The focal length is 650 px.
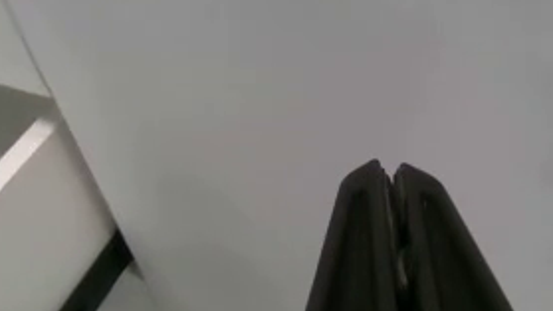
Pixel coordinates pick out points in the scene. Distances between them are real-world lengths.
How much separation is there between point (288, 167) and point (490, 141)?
0.121 meters

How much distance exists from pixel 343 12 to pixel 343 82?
0.128 ft

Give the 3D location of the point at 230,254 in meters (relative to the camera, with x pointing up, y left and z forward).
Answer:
(-0.073, 0.032, 0.471)

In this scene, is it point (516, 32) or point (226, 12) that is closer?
point (516, 32)

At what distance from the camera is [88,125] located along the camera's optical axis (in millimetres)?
427

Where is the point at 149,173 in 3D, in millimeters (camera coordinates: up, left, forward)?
(-13, 82, 437)

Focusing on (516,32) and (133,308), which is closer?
(516,32)

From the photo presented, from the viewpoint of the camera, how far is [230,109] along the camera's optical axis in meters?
0.348

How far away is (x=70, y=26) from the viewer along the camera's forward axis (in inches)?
14.05

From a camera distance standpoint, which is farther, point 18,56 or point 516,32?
point 18,56

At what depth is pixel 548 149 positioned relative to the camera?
268mm

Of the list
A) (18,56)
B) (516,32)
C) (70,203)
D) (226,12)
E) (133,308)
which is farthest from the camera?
(133,308)

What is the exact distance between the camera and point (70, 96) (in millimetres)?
408

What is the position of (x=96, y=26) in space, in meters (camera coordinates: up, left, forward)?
(0.065, 0.091, 0.347)

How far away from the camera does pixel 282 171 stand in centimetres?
36.9

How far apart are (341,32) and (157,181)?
0.208m

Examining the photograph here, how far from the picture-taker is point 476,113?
0.892 feet

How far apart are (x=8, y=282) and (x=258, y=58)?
0.862 ft

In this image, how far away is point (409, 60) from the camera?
0.269 m

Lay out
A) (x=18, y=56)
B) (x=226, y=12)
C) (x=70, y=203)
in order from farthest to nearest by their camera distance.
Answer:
1. (x=70, y=203)
2. (x=18, y=56)
3. (x=226, y=12)

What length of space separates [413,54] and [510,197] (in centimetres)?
9.0

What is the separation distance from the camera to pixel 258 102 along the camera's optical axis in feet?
1.090

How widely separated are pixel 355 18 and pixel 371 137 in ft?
0.227
